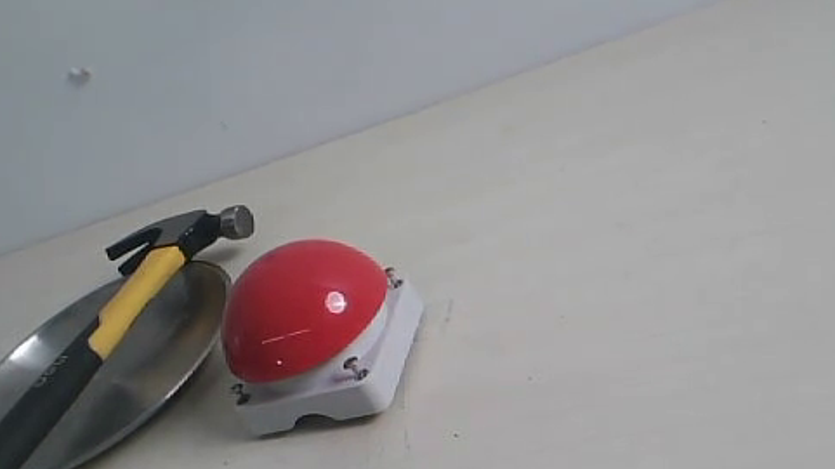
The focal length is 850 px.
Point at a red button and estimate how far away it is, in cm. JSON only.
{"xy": [309, 296], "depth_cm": 41.1}
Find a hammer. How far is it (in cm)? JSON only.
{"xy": [167, 244], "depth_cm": 57.7}
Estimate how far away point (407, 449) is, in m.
0.396
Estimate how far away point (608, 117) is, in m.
0.561
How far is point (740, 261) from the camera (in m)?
0.399
